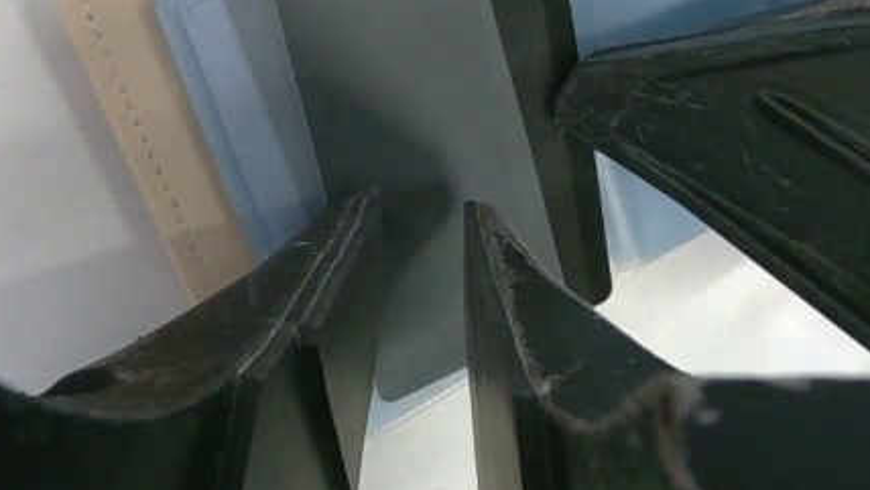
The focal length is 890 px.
Prompt: In a 1x2 grid whose cells are indexed by increasing x, which cell contains the beige card holder @ (127, 57), column 1 or column 0?
Response: column 0

Prompt: Which of the image's two halves, left or right, should you print if you want the part of the beige card holder @ (127, 57) in the print?
Response: left

